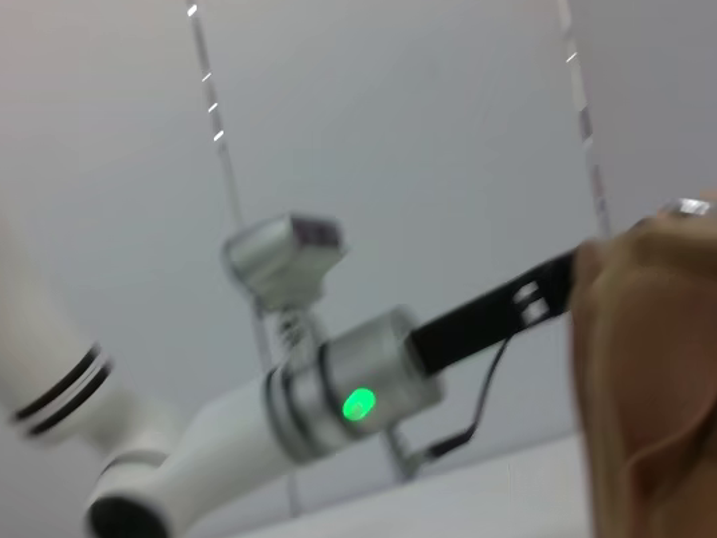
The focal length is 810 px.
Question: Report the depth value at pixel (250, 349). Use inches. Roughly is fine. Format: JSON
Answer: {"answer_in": 32}

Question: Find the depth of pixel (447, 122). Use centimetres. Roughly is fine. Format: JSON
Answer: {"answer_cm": 85}

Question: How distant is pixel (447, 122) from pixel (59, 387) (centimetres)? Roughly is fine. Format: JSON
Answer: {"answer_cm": 50}

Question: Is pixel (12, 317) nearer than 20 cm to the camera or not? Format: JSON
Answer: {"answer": false}

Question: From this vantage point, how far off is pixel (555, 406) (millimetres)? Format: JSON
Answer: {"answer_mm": 874}

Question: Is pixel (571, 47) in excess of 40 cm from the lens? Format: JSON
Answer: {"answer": true}

